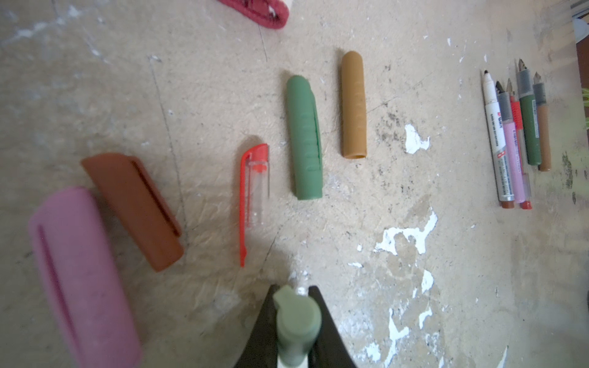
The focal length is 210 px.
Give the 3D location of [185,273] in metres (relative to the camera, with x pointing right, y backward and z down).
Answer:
(-0.043, -0.083, 0.034)

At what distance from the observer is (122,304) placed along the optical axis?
0.222 ft

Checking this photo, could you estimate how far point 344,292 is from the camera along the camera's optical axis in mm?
117

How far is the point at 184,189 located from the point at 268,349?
62 millimetres

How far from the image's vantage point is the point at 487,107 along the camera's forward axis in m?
0.208

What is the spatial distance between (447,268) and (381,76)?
14.7 centimetres

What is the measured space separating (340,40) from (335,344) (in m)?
0.146

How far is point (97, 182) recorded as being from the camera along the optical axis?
0.066 meters

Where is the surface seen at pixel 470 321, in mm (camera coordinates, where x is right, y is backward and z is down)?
(148, -172, 109)

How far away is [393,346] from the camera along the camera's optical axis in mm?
131

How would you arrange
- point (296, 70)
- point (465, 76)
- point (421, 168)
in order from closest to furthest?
point (296, 70)
point (421, 168)
point (465, 76)

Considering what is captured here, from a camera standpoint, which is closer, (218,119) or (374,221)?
(218,119)

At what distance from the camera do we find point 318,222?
11.2 centimetres

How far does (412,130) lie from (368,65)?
0.183 feet

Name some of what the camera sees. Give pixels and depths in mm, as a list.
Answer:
- pale green cap [298, 322]: 66 mm

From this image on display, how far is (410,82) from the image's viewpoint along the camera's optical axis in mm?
159

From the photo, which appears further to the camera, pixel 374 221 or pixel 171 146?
pixel 374 221

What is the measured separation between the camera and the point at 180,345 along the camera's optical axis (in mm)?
80
